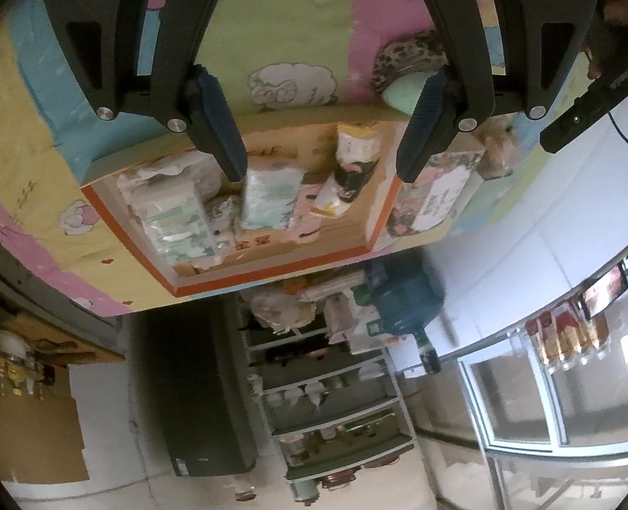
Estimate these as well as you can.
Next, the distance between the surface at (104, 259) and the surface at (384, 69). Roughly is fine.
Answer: around 0.4 metres
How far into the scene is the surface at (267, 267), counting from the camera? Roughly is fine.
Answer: around 0.4 metres
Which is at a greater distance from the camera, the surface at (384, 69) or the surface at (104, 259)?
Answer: the surface at (104, 259)
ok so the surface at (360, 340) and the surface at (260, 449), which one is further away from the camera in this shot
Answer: the surface at (260, 449)
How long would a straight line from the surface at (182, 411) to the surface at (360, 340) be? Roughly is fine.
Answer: around 1.3 metres
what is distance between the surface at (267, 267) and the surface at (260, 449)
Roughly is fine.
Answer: around 2.1 metres
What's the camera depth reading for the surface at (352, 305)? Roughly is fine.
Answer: around 1.4 metres
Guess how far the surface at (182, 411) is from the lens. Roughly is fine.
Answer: around 1.4 metres
